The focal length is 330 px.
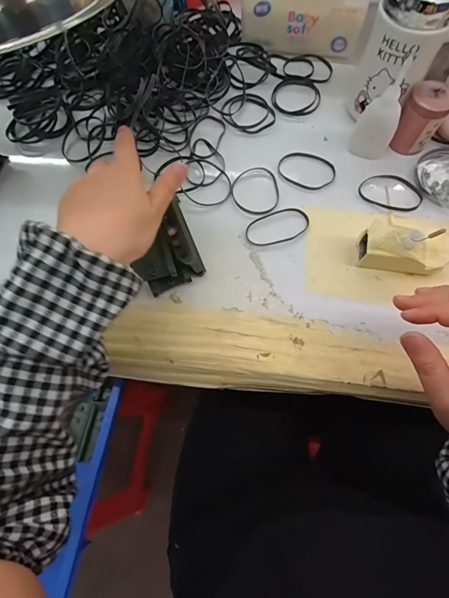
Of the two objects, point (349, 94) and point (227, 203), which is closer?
point (227, 203)

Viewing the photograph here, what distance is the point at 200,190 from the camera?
0.392 metres

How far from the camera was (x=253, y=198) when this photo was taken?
1.258 ft

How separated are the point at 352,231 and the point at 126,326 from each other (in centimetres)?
26.7

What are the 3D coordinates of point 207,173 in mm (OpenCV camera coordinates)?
(-21, -151, 392)

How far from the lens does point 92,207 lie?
0.240m

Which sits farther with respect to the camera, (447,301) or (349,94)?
(349,94)

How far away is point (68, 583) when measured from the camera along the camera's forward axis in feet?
1.505

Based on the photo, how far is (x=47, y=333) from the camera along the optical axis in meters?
0.203

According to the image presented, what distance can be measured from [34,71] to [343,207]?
0.460 meters

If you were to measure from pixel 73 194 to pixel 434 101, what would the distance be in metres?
0.374

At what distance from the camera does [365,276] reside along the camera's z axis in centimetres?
35.1

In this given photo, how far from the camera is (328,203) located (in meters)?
0.381

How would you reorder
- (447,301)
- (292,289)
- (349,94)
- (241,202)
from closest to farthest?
(447,301) < (292,289) < (241,202) < (349,94)

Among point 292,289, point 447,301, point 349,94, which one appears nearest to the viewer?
point 447,301

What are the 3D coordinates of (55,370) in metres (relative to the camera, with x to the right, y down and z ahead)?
(-0.112, 0.047, 0.217)

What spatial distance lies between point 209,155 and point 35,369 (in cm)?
31.5

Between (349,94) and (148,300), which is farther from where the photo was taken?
(349,94)

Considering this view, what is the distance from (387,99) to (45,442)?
0.439 m

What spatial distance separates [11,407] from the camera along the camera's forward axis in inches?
8.01

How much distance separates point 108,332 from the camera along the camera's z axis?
33.2cm

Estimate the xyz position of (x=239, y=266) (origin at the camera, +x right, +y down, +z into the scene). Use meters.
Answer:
(0.017, -0.036, 0.360)

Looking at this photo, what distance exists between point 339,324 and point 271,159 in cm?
21.6
